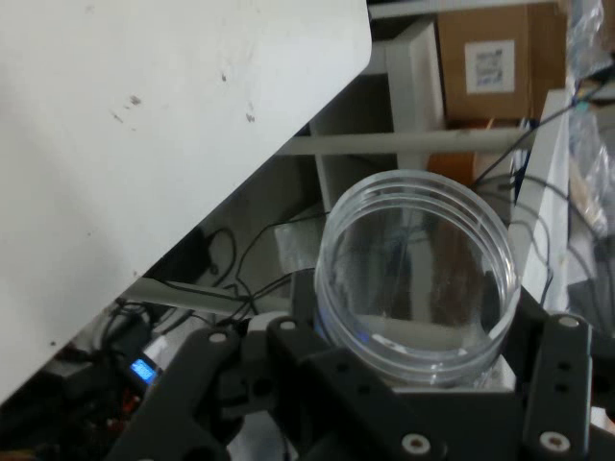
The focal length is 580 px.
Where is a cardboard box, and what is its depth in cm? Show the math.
Pixel: (485, 61)
Edges: (441, 63), (564, 60)
Span in the image = √((564 - 441)² + (63 - 60)²) = 123 px
Physical span ≈ 23.5 cm
Depth = focal length · physical span / span in the image = 580 · 23.5 / 123 = 110.8 cm
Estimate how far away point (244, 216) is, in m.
1.380
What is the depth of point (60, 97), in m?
0.336
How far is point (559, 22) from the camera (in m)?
1.059
